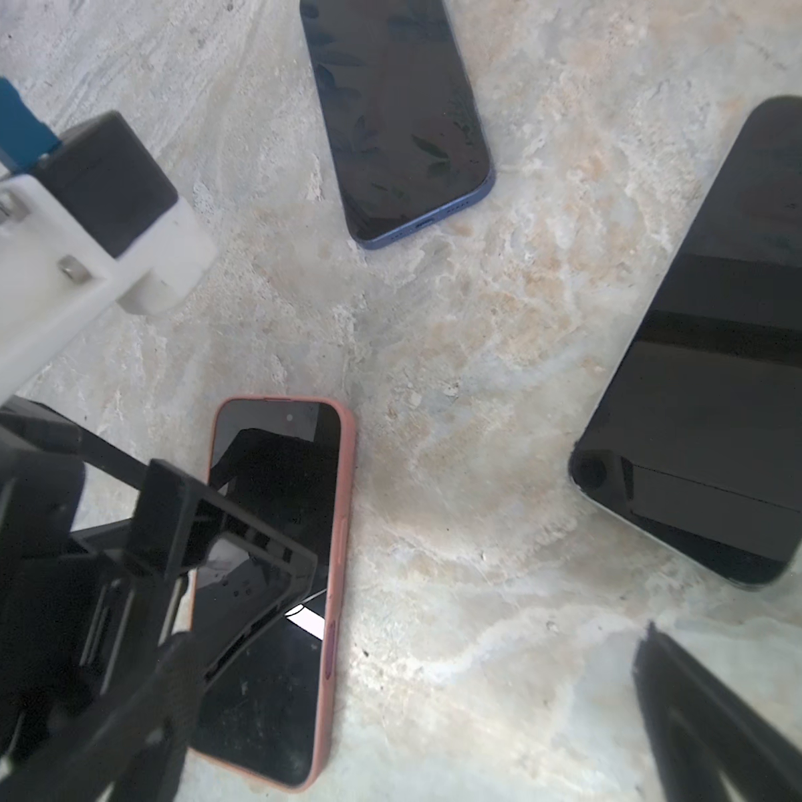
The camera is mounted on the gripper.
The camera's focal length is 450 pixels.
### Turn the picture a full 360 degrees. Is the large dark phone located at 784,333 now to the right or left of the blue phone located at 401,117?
right

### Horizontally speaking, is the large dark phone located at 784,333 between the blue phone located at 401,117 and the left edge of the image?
no

